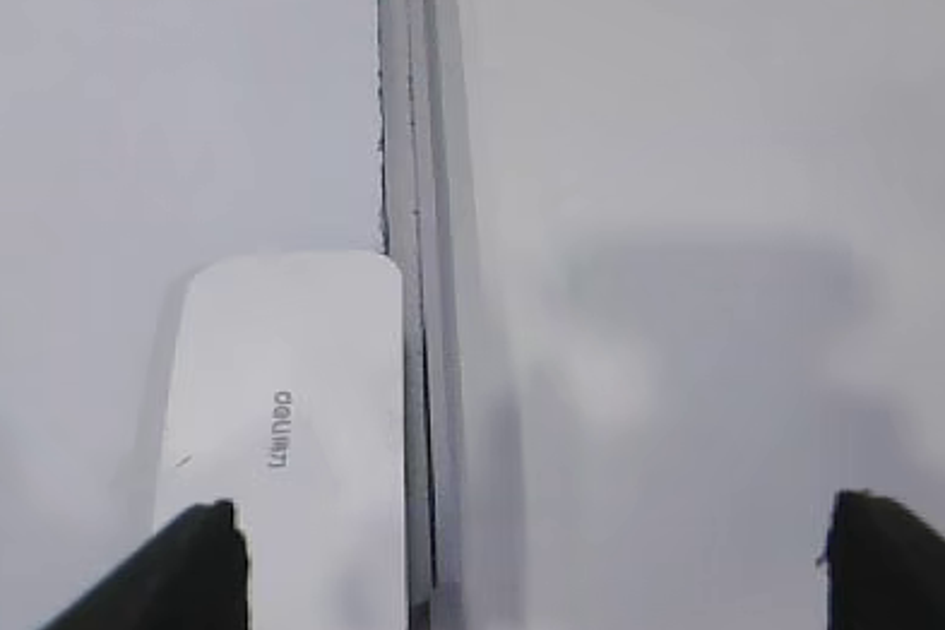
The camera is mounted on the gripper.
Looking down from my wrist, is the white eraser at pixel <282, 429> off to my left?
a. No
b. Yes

b.

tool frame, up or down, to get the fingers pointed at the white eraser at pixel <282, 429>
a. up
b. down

b.

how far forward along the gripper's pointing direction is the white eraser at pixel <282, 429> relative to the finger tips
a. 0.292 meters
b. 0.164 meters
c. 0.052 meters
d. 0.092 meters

b.

